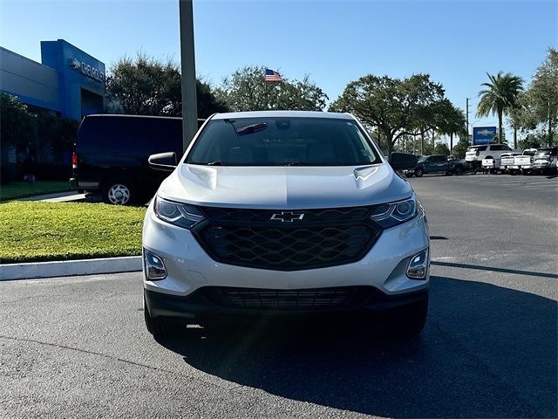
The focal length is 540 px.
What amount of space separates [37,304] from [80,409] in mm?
2582

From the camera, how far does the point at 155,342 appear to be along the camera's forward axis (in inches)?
162

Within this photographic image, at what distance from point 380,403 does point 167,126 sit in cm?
1108

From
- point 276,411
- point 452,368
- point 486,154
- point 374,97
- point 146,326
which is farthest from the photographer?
point 374,97

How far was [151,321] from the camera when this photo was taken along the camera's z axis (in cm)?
400

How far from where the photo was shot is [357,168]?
4426mm

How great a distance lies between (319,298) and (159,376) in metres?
1.16

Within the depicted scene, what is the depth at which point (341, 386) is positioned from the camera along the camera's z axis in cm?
334

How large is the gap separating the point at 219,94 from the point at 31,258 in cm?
4355

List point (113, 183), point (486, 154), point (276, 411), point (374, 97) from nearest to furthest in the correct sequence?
point (276, 411) < point (113, 183) < point (486, 154) < point (374, 97)

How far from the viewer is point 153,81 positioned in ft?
122

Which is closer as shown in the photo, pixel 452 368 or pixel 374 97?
pixel 452 368

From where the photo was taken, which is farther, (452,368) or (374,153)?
(374,153)

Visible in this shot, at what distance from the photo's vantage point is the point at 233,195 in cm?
363

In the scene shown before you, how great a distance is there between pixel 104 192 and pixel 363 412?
11.0m

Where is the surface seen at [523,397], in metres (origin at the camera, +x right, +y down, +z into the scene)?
(1.45, 1.12, 3.20)

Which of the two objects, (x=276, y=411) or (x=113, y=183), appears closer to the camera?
(x=276, y=411)

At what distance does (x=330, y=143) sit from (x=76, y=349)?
2.77 metres

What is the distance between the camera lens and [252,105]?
5044 cm

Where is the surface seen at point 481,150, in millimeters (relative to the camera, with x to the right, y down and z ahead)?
(17018, -4941, 45188)

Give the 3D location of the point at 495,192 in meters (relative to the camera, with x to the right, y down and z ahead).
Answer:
(8.23, -0.65, 20.44)

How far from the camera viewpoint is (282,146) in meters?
4.98

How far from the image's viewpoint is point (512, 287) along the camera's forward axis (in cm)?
577
